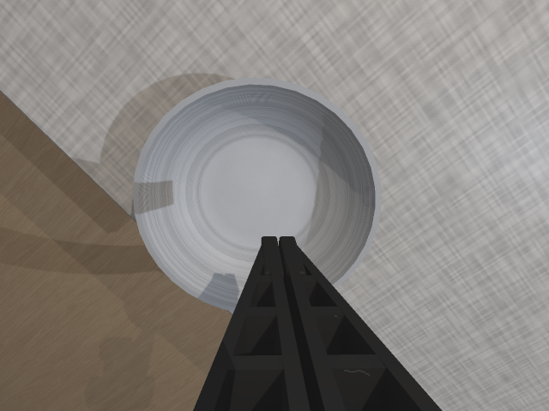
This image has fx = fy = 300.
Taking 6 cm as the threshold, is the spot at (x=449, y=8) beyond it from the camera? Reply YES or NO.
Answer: YES
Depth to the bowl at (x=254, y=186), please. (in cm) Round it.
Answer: 18 cm
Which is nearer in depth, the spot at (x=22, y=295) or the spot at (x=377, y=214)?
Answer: the spot at (x=377, y=214)
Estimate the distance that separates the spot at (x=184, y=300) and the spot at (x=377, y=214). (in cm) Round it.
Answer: 115 cm
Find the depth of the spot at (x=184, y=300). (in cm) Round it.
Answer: 117 cm
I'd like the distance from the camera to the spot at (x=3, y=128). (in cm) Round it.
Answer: 96 cm
